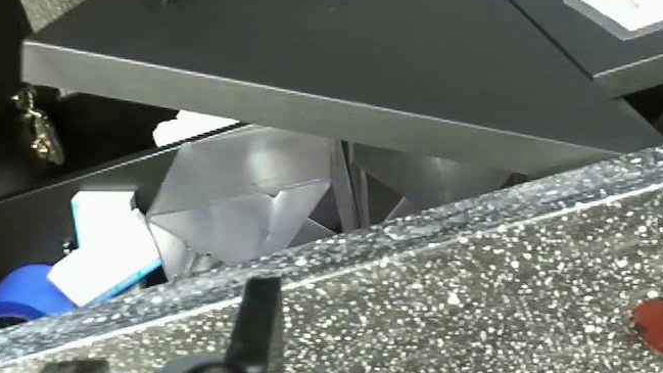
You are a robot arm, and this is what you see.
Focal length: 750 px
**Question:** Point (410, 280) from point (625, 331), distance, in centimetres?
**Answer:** I'd say 10.8 cm.

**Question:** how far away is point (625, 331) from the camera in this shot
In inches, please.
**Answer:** 13.8 in.

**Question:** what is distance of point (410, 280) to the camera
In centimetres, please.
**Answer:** 34.4 cm or so.

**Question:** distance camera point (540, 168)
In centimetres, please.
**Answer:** 36.5 cm from the camera.

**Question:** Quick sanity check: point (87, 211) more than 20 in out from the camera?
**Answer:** yes

